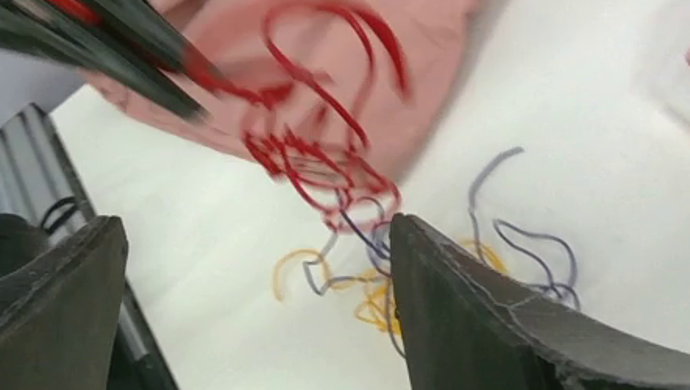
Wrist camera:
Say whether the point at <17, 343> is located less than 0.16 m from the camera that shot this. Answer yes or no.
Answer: yes
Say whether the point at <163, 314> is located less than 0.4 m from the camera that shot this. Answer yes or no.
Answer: no
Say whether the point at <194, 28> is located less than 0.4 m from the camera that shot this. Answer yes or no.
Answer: no
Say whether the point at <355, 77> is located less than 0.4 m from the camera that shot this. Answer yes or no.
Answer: no
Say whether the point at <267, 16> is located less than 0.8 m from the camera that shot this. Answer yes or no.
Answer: yes
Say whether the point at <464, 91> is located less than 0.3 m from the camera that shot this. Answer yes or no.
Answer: no
